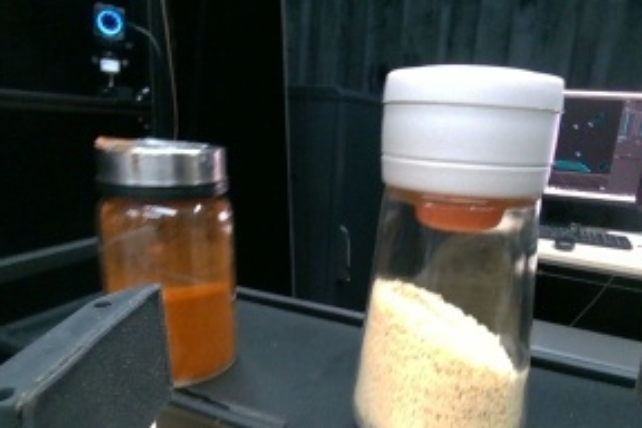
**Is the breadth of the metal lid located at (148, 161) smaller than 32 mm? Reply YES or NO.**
YES.

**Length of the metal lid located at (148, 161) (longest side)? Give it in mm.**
53 mm.

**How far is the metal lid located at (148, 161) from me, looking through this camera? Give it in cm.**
20.0 cm.

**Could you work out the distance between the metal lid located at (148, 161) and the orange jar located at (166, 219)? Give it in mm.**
25 mm.

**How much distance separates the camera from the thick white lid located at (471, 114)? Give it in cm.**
15.4 cm.

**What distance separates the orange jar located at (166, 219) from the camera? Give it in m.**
0.208 m.

